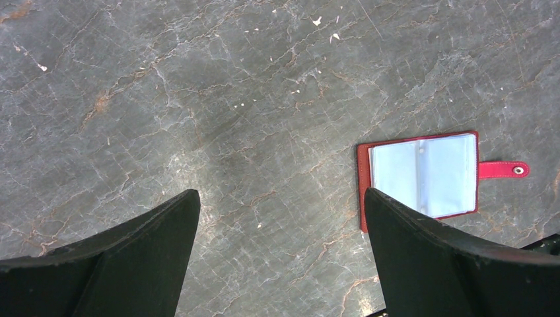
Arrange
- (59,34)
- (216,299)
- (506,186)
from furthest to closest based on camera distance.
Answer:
(506,186), (216,299), (59,34)

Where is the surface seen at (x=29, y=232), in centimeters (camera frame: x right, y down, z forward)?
(-24.9, 7.1, 27.6)

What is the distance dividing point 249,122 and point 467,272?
257mm

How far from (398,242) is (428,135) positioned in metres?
0.275

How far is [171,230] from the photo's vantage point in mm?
111

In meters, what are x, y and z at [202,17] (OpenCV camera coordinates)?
(-0.081, -0.140, 0.281)

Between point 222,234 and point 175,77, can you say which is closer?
point 175,77

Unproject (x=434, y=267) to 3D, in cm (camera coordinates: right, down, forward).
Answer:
(4.2, 3.0, 8.0)

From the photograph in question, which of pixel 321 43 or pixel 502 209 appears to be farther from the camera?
pixel 502 209

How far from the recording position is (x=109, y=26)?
0.267 m

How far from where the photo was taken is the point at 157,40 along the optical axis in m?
0.276

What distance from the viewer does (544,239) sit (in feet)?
1.282

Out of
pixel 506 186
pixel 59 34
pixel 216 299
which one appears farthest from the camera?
pixel 506 186

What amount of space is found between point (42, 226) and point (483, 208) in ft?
1.644

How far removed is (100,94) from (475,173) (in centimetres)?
42.5

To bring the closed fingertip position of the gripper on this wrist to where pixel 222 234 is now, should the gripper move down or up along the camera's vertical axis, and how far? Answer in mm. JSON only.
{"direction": "down", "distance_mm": 63}

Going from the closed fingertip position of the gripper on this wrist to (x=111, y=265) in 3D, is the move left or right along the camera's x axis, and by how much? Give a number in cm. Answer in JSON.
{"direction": "left", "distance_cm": 4.3}

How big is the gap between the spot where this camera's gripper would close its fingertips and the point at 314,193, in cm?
17.7

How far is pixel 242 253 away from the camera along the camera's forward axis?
316 millimetres

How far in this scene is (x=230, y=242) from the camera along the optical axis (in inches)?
12.29

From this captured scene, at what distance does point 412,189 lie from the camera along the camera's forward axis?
0.333m

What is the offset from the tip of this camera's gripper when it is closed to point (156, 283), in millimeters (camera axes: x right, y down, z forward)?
(-43, 25, -50)

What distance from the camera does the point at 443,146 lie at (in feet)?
1.097

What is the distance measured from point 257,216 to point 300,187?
5.8cm

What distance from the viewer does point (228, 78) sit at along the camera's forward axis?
0.292m

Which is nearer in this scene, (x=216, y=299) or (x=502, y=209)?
(x=216, y=299)

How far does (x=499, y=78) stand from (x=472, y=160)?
10.7 centimetres
